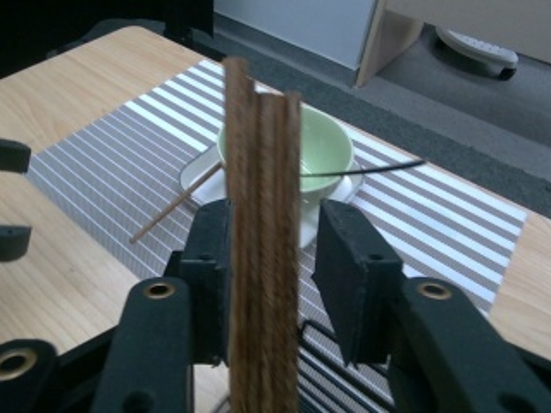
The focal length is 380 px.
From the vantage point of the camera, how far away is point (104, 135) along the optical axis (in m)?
0.42

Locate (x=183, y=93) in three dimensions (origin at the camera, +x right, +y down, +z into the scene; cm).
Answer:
(-12.3, -15.0, 48.7)

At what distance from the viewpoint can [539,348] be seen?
30.8 cm

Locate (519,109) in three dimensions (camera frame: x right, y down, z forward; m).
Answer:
(0.974, -0.392, 1.583)

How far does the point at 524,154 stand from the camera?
4.615ft

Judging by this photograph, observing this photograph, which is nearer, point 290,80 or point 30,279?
point 30,279

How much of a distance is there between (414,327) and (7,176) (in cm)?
43.8

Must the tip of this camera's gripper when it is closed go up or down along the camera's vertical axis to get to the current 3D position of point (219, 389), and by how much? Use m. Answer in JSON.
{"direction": "down", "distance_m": 0.124}

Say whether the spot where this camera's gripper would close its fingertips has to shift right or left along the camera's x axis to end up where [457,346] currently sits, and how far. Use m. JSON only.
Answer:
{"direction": "right", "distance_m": 0.027}

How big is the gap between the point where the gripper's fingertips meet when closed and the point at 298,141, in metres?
0.05

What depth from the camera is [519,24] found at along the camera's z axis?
1.18 metres

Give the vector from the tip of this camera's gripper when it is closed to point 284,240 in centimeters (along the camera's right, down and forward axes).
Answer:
(0.4, 0.7, 3.5)

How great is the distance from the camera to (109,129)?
1.412 ft

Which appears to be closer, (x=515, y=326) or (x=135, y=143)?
(x=515, y=326)

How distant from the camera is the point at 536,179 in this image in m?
1.32

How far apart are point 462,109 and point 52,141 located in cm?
155.3

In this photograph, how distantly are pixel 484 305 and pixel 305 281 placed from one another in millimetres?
150

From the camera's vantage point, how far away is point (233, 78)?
0.12 metres

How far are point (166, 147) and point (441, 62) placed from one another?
1739mm

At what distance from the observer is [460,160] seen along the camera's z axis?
4.441ft

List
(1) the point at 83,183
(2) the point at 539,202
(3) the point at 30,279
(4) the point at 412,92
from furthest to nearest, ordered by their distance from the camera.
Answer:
1. (4) the point at 412,92
2. (2) the point at 539,202
3. (1) the point at 83,183
4. (3) the point at 30,279

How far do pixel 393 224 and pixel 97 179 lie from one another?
30.5 centimetres

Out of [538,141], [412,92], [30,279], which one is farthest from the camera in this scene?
[412,92]

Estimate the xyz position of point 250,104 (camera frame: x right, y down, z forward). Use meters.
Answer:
(-0.009, -0.035, 0.129)

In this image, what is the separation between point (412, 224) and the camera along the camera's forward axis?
376 millimetres

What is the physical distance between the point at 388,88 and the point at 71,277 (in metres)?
1.57

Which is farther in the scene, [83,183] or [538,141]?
[538,141]
